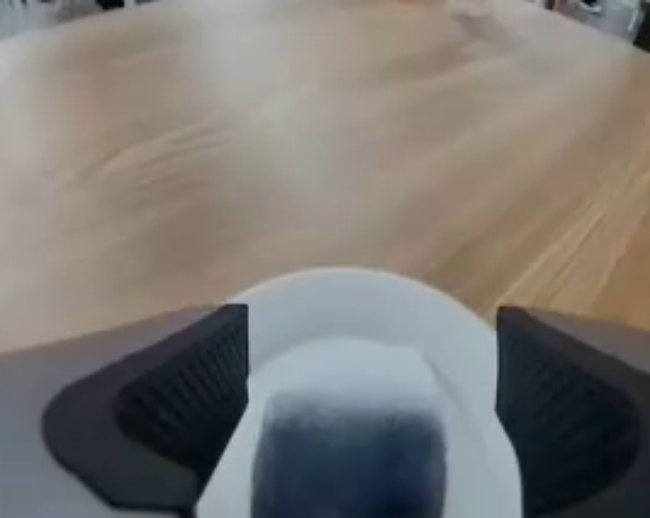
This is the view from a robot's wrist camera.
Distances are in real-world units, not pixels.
- pixel <531, 137> → pixel <230, 120> length: 253 mm
- nearer item, pixel <385, 108> vs pixel <217, 239>: Pixel <217, 239>
- pixel <531, 137> camera distance: 268 mm
- closest to lens, pixel <604, 234> or pixel <230, 120>: Pixel <604, 234>
- direct distance pixel <466, 173>–pixel <217, 239>: 171 mm
- viewer distance to pixel <466, 173>: 245 mm
- pixel <169, 193> depth estimate: 233 mm
